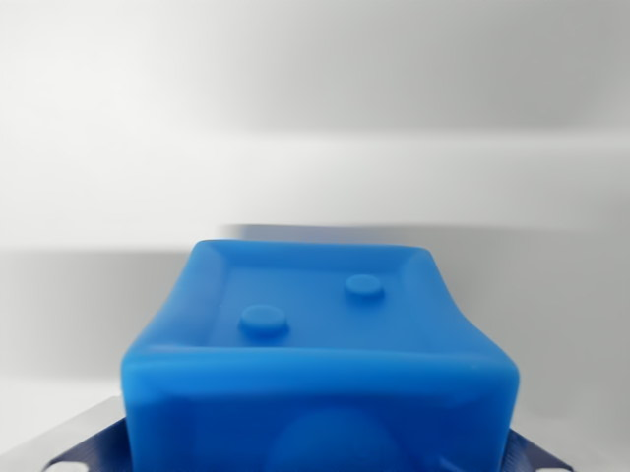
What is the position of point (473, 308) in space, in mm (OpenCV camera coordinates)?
(39, 18, 130)

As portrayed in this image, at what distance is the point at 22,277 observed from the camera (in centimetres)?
12.7

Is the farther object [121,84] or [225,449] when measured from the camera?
[121,84]

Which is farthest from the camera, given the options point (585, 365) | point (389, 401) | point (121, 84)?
point (585, 365)

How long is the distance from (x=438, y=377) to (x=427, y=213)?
57 millimetres

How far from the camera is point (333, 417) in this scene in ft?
0.24

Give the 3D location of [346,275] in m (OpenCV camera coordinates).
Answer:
(0.005, 0.008, 0.099)

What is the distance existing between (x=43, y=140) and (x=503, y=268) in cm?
11.5

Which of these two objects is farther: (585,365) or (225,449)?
(585,365)

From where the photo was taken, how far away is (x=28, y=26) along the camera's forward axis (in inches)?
4.32

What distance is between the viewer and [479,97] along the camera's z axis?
11.4 centimetres

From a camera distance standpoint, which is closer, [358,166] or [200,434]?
[200,434]

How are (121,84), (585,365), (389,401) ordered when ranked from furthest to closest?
(585,365)
(121,84)
(389,401)

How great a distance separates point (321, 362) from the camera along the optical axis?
7.1 centimetres

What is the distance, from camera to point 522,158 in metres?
0.12

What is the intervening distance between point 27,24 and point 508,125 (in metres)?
0.11

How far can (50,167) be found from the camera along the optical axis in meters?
0.12

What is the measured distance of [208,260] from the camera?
99 mm

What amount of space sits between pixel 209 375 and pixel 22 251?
0.08 meters

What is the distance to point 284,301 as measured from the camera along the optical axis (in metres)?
0.09

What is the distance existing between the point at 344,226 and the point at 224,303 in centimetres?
4.5

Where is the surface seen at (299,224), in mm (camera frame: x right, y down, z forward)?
(-6, -3, 123)

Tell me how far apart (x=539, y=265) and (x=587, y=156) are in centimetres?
2.8
